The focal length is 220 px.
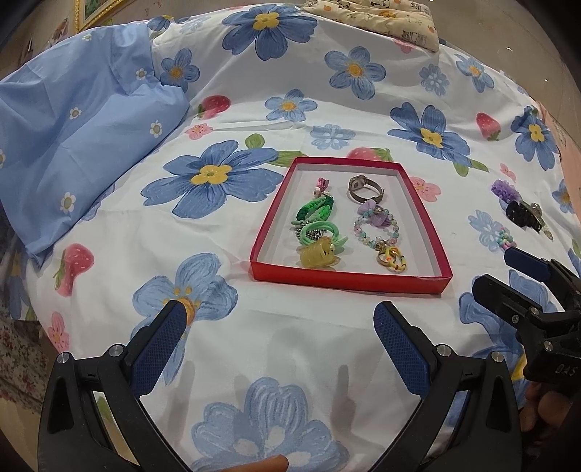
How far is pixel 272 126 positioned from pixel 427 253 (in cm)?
47.8

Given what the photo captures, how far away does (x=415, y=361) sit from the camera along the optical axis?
65 millimetres

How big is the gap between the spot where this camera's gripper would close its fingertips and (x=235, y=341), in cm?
5.7

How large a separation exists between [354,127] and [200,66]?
1.708 feet

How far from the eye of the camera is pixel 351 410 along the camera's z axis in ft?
0.376

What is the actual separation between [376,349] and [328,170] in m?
0.355

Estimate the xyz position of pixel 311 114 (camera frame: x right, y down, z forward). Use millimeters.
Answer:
(86, -340, 542)

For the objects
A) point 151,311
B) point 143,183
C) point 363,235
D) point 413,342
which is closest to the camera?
point 413,342

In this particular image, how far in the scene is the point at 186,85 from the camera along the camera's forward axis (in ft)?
1.884

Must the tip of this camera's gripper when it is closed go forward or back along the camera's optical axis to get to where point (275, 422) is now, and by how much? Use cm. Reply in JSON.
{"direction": "back", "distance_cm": 2.6}

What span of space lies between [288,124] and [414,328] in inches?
22.37

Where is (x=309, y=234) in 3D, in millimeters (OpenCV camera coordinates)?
(35, -6, 268)

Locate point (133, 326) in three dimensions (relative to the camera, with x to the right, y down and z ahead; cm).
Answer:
(-15.4, 9.2, 18.6)

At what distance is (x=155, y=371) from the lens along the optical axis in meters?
0.070

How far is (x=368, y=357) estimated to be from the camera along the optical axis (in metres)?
0.138

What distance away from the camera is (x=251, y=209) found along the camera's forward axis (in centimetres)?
33.1

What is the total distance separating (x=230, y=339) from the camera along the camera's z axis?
0.503 feet

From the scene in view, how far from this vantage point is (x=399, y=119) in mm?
530

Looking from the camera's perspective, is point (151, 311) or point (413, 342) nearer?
point (413, 342)

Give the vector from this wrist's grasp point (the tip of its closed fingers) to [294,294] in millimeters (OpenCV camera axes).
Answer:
(13, 15, 64)

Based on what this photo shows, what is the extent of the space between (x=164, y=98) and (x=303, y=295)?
0.693 metres

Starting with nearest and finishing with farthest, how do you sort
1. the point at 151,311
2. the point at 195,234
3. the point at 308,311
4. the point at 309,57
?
the point at 308,311, the point at 151,311, the point at 195,234, the point at 309,57

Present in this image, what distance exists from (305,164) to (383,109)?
1.169 feet

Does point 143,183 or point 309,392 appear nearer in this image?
point 309,392

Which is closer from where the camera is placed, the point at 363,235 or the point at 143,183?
the point at 363,235

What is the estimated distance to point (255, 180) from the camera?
39.1 centimetres

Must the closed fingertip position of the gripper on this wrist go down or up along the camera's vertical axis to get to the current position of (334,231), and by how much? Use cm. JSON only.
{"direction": "up", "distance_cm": 4.4}
